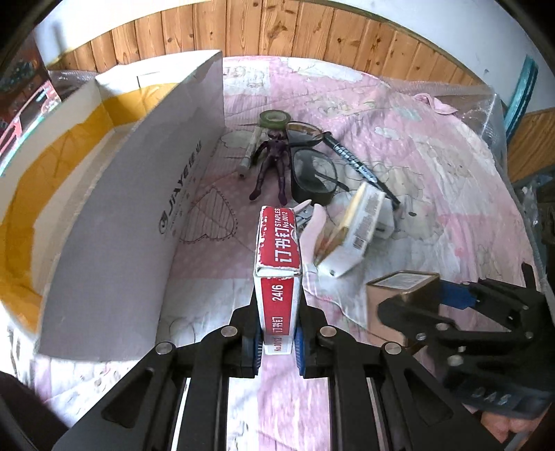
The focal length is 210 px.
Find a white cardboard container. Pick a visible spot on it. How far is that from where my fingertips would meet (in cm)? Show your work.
Where the fingertips would meet: pixel (276, 290), depth ≈ 13.1 cm
White cardboard container: pixel (278, 265), depth ≈ 6.2 cm
Forward = object depth − fingertip depth = 6.2 − 13.1 = -6.9 cm
Right of the fingertips ≈ 0.1 cm
Down from the fingertips ≈ -2.6 cm
Distance = √(forward² + right² + down²) = √((-6.9)² + 0.1² + (-2.6)²) = 7.4 cm
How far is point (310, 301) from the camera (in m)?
0.175
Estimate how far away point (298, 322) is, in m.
0.085
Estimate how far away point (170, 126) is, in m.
0.126
